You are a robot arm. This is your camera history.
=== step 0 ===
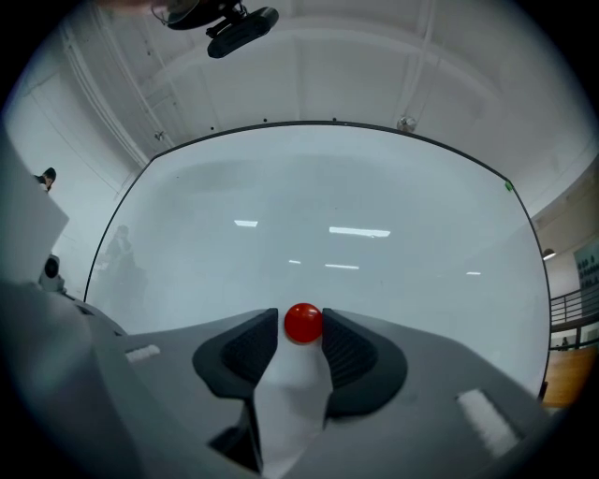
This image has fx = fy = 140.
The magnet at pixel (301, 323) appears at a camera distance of 4 inches.
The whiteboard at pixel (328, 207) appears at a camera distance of 6 inches.
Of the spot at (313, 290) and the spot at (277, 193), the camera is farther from the spot at (277, 193).
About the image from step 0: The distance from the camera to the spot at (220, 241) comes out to 6 inches.
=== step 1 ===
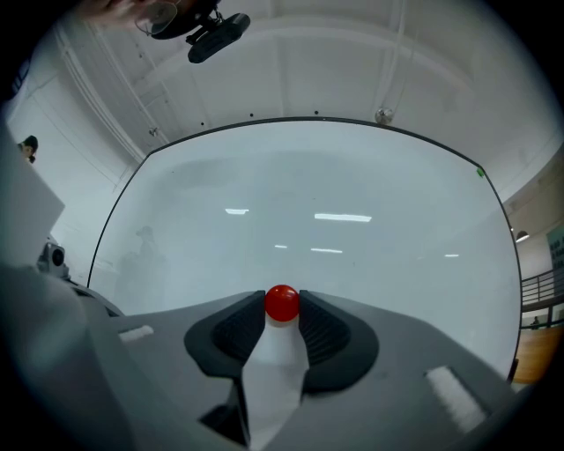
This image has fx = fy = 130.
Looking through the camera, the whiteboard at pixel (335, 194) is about 6 inches away.
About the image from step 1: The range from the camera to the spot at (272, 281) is 5 inches.
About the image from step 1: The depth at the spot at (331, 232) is 5 inches.
